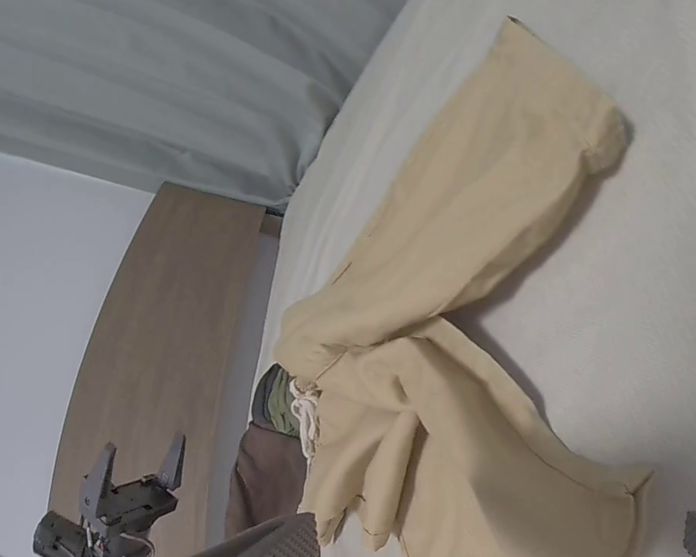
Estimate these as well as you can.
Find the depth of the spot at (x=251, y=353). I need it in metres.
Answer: Looks like 1.23 meters.
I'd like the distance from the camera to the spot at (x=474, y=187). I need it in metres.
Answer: I'd say 0.21 meters.
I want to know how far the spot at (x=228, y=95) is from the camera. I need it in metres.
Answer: The spot at (x=228, y=95) sits about 1.25 meters away.
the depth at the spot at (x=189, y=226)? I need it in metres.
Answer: It's about 1.40 meters away.
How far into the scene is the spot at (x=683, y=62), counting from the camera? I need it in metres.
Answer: Somewhere near 0.12 meters.
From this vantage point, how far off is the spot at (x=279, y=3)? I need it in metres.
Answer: The camera is 1.03 meters from the spot at (x=279, y=3).
